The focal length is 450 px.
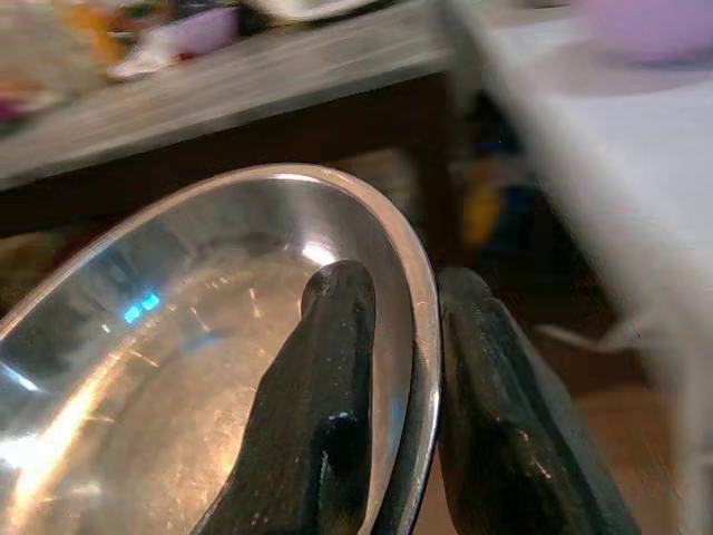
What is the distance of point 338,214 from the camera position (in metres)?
0.14

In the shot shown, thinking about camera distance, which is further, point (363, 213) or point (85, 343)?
point (85, 343)

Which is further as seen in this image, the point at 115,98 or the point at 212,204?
the point at 115,98

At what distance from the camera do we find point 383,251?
0.381ft

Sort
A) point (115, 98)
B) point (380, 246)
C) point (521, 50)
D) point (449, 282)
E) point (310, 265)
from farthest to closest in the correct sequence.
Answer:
1. point (115, 98)
2. point (521, 50)
3. point (310, 265)
4. point (380, 246)
5. point (449, 282)

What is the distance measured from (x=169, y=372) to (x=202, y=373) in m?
0.02

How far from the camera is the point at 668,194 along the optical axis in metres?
0.20

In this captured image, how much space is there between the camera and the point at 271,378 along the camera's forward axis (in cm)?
6.7

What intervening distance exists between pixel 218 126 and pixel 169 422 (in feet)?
1.44

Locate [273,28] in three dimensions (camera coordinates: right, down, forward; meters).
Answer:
(-0.189, -0.518, 0.995)

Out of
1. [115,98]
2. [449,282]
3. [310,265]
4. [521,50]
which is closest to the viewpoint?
[449,282]

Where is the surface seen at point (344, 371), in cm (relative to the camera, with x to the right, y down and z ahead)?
(-0.2, 1.6, 6.6)

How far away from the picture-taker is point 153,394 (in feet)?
0.55

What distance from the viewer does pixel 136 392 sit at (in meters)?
0.17

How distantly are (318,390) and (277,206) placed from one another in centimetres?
10.9

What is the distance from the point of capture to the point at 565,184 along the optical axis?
0.25 meters

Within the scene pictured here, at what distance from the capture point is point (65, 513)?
0.15m

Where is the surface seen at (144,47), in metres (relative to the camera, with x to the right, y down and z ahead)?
(-0.478, -0.479, 0.999)

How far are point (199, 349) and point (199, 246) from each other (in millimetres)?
40

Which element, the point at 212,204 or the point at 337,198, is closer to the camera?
the point at 337,198

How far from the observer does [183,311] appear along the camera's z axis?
0.598 ft

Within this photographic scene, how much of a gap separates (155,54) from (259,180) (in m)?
1.03

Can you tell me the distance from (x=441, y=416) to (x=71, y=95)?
1.14m
